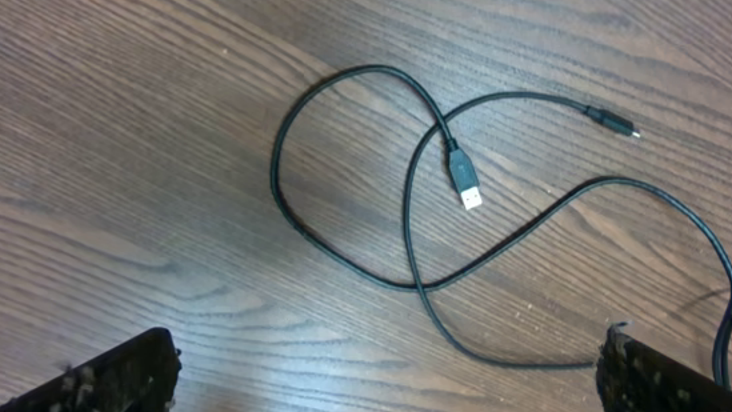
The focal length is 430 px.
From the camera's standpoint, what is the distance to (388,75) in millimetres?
273

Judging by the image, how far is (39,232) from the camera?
286mm

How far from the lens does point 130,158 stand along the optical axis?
278mm

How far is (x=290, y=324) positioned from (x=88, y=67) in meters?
0.205

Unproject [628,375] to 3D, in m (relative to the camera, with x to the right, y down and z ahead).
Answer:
(0.051, 0.033, 0.081)

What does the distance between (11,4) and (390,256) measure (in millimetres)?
268

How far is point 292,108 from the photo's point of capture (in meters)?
0.275

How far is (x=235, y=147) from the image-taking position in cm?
27.9

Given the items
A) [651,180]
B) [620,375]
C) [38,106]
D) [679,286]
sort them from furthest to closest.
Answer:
1. [679,286]
2. [651,180]
3. [38,106]
4. [620,375]

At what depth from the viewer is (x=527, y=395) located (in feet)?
1.100

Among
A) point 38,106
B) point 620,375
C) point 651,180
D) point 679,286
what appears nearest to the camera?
point 620,375

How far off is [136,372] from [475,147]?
0.244 meters

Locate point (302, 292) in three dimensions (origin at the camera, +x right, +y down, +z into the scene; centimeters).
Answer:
(-4.4, 6.0, 30.5)

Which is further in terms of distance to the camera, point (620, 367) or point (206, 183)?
point (206, 183)

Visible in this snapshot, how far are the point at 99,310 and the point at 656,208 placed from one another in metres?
0.398

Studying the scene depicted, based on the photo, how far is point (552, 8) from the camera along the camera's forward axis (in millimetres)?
268

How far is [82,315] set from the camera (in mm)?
301

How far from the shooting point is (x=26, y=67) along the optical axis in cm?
26.3

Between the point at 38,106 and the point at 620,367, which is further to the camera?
the point at 38,106

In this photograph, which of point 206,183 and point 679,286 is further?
point 679,286

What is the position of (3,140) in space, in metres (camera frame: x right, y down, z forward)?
(-0.218, -0.040, 0.272)

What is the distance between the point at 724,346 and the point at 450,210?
0.260 meters

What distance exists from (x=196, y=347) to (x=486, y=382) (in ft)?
0.705
